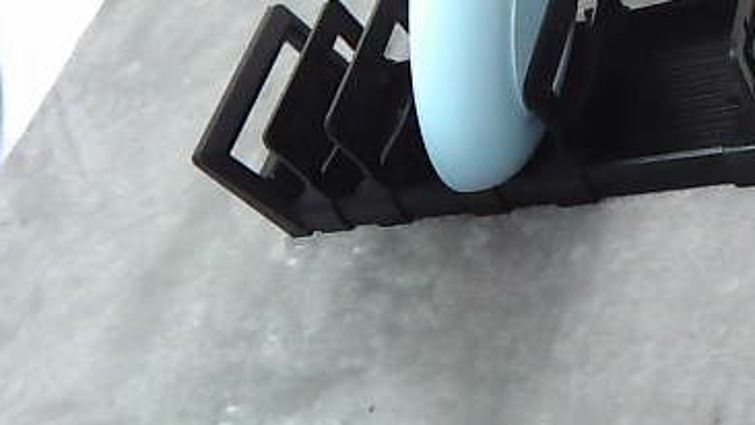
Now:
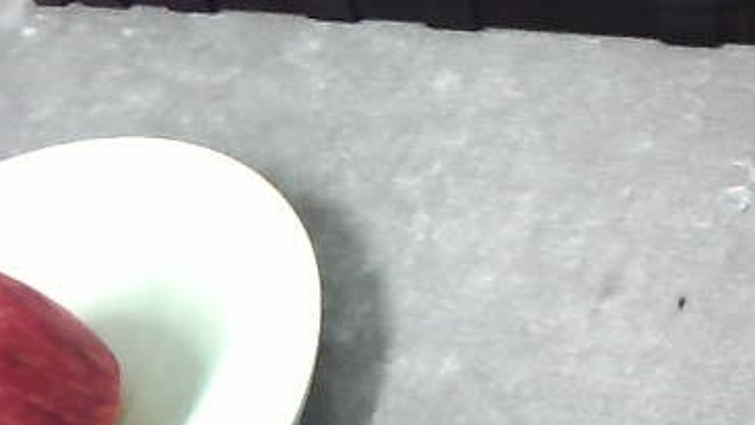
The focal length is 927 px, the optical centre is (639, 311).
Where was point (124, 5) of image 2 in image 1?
[350, 227]
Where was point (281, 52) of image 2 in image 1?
[461, 248]
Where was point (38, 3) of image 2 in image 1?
[293, 236]
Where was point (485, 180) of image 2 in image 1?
[617, 336]
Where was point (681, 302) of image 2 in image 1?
out of view
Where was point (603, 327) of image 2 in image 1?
out of view
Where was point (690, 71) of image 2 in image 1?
out of view
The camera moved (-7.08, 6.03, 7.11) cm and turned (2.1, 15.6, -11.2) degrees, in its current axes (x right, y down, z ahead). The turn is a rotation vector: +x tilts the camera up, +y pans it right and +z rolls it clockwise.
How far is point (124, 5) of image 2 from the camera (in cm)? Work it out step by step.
In image 1: (350, 227)
Lens distortion: small
Without the rotation = (350, 227) rotated by (-2.1, -15.6, 11.2) degrees = (66, 164)
Shift in y = 164 − 5 = 159 px
Pixels from centre = 164 − 311 = -147 px
Depth = (focal length × move down − pixels from centre × move ahead) ÷ shift = (927 × 6.03 − (-147) × 7.11) ÷ 159 = (5589.81 − (-1045.17)) ÷ 159 = 6634.98 ÷ 159 = 41.7 cm
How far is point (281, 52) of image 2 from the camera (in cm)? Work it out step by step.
In image 1: (461, 248)
Lens distortion: small
Without the rotation = (461, 248) rotated by (-2.1, -15.6, 11.2) degrees = (195, 215)
Shift in y = 215 − 52 = 163 px
Pixels from centre = 215 − 311 = -96 px
Depth = (focal length × move down − pixels from centre × move ahead) ÷ shift = (927 × 6.03 − (-96) × 7.11) ÷ 163 = (5589.81 − (-682.56)) ÷ 163 = 6272.37 ÷ 163 = 38.5 cm
